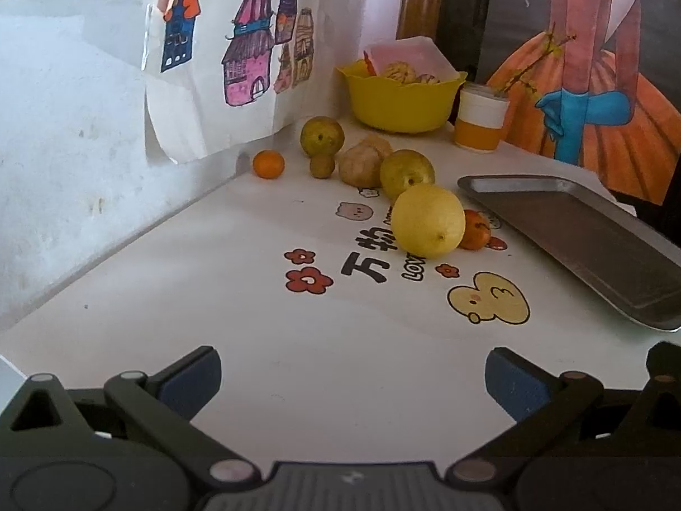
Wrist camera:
Which horizontal direction in the frame leads the small tan fruit at (320, 163) to the big lemon at (428, 216)?
Answer: right
Tell me the move, in the camera's own directions (left/right, up/down, forward/back), that brings the small tan fruit at (320, 163) to where the yellow bowl at (388, 105) is. In centimeters, please.
Answer: right: 8.8, then up: 12.9, then forward: 17.5
Is the big lemon at (428, 216) wider than a width of 4 centimeters? Yes or no?
Answer: Yes.
Judging by depth from the camera, is the small tan fruit at (320, 163) closer or farther than the big lemon at (428, 216)?
Answer: farther
